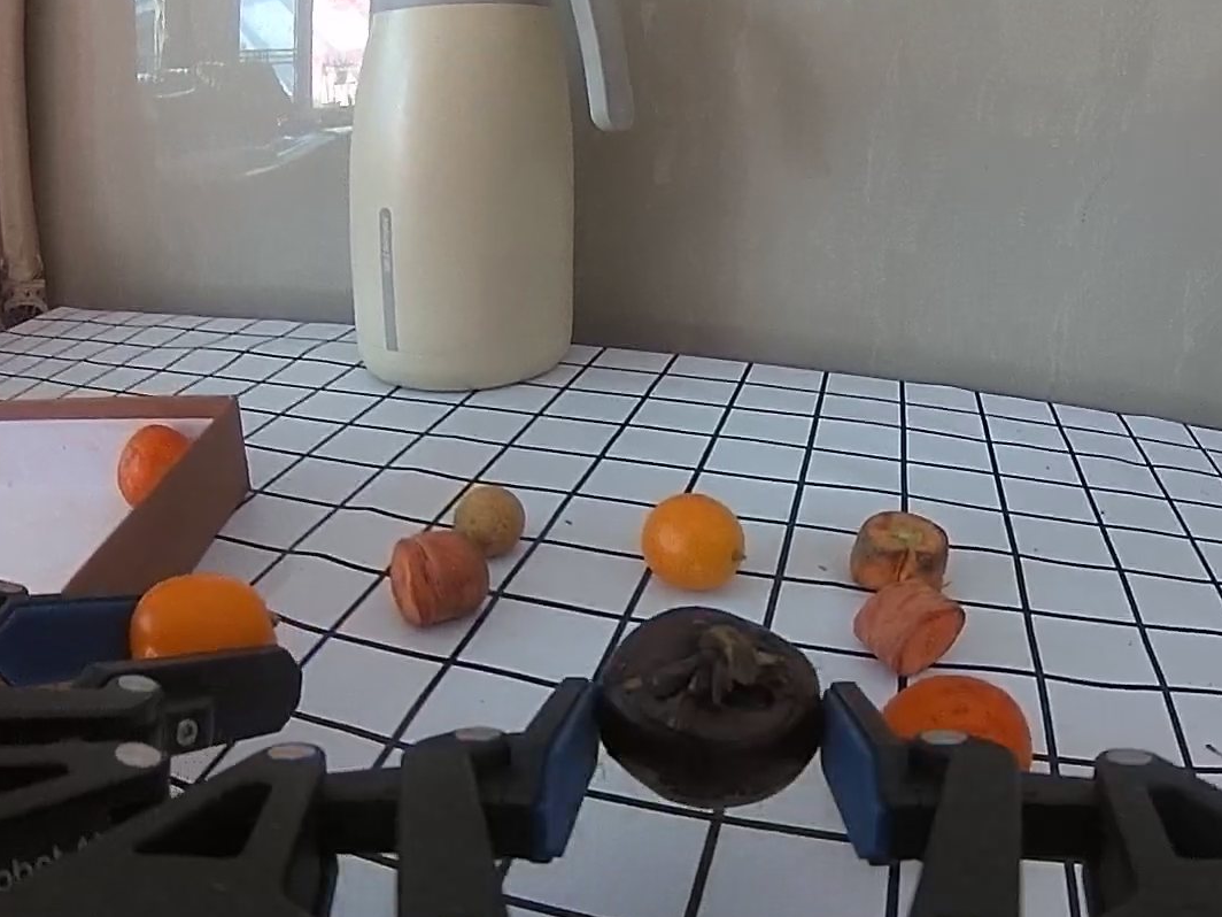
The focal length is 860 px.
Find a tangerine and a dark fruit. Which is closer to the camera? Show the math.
Tangerine: at (689, 539), depth ≈ 29.2 cm
Dark fruit: at (709, 704), depth ≈ 13.6 cm
Depths: 13.6 < 29.2
Closer to the camera: dark fruit
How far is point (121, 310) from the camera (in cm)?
60.6
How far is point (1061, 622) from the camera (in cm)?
29.5
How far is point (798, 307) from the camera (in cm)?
54.0
